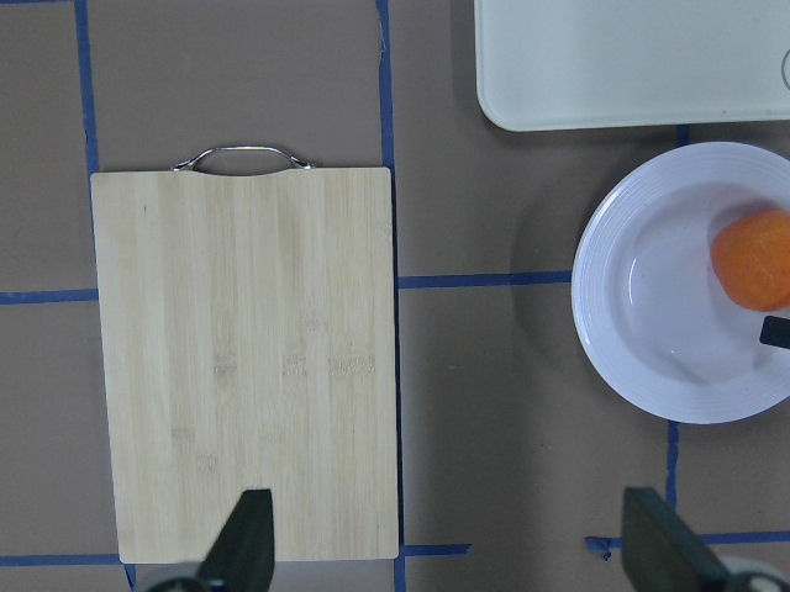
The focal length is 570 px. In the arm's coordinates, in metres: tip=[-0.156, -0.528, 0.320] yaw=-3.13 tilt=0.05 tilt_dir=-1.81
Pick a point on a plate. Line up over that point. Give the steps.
Plate: pixel (664, 336)
Spot straight below the gripper: (411, 340)
Gap right in the picture ≈ 0.211 m
Gap up in the picture ≈ 0.000 m
Picture right, in the arm's axes = (cos(yaw), sin(yaw)) = (cos(-3.13), sin(-3.13)) = (-1.000, -0.012)
Picture up, in the arm's axes = (-sin(yaw), cos(yaw)) = (0.012, -1.000)
Move = gap right · picture right + gap up · picture up = 0.211 · (-1.000, -0.012) + 0.000 · (0.012, -1.000) = (-0.211, -0.003) m
New position = tip + move = (-0.156, -0.528) + (-0.211, -0.003) = (-0.367, -0.531) m
Distance to move = √((-0.211)² + (-0.003)²) = 0.211 m
Lined up before the move (within 0.02 m)? 0.211 ≥ 0.02, so no
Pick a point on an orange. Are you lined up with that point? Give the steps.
Orange: pixel (749, 252)
Spot straight below the gripper: (411, 340)
Gap right in the picture ≈ 0.248 m
Gap up in the picture ≈ 0.068 m
Picture right, in the arm's axes = (cos(yaw), sin(yaw)) = (cos(-3.13), sin(-3.13)) = (-1.000, -0.012)
Picture up, in the arm's axes = (-sin(yaw), cos(yaw)) = (0.012, -1.000)
Move = gap right · picture right + gap up · picture up = 0.248 · (-1.000, -0.012) + 0.068 · (0.012, -1.000) = (-0.247, -0.071) m
New position = tip + move = (-0.156, -0.528) + (-0.247, -0.071) = (-0.403, -0.599) m
Distance to move = √((-0.247)² + (-0.071)²) = 0.257 m
Lined up (within 0.02 m)? 0.257 ≥ 0.02, so no
